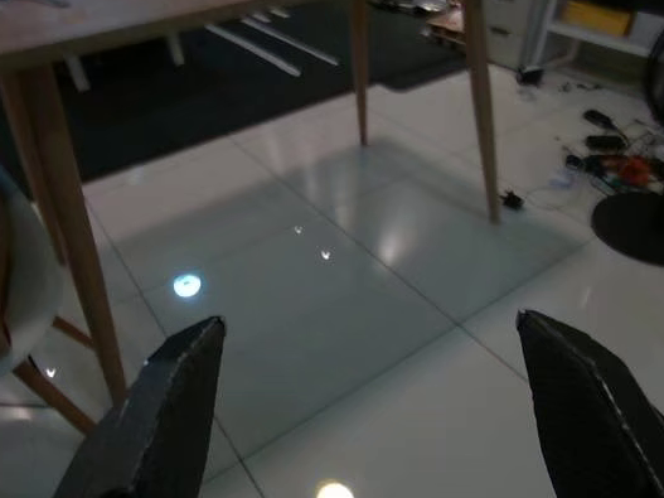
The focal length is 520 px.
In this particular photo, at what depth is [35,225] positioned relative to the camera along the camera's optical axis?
0.792 metres

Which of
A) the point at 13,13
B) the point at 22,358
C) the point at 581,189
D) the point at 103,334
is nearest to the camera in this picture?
the point at 22,358

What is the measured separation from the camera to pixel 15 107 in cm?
100.6

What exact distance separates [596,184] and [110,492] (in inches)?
69.46

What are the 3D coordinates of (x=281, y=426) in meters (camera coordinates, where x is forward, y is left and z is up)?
(0.989, 0.100, -0.348)

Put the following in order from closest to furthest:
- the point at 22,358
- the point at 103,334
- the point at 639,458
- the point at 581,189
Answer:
the point at 639,458 < the point at 22,358 < the point at 103,334 < the point at 581,189

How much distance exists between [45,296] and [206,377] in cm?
71.5

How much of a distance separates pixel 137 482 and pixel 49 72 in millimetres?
748

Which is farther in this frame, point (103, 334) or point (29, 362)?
point (103, 334)

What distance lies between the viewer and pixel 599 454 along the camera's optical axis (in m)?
0.077

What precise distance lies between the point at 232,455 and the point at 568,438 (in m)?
0.959

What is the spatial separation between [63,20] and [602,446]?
2.705 ft

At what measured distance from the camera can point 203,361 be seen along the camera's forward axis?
0.314ft

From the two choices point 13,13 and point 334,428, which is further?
point 334,428

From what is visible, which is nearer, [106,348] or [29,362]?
[29,362]

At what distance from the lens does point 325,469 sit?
0.919 meters

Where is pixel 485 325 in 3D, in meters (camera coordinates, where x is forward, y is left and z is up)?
(1.173, -0.352, -0.177)

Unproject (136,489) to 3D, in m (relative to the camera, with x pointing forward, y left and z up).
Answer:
(0.063, 0.025, -0.030)

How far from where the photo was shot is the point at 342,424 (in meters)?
0.988

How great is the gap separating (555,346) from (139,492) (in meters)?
0.075

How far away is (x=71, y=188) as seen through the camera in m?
0.759

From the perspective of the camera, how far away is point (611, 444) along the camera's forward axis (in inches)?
2.91

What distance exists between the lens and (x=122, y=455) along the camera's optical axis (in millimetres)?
67
